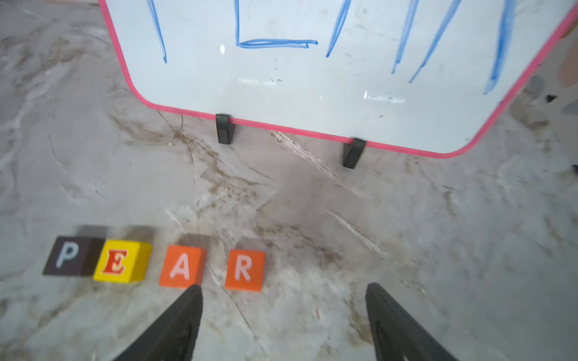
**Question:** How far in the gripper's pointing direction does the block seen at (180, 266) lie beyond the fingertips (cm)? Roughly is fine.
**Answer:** around 6 cm

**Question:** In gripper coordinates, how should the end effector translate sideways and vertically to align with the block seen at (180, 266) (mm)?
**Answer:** left by 88 mm, then down by 49 mm

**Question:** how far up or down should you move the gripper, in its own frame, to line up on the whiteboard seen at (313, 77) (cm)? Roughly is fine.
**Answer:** up by 8 cm

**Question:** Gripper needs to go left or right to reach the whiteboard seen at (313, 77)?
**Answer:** right

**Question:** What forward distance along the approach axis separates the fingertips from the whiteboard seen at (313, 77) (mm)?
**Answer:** around 137 mm

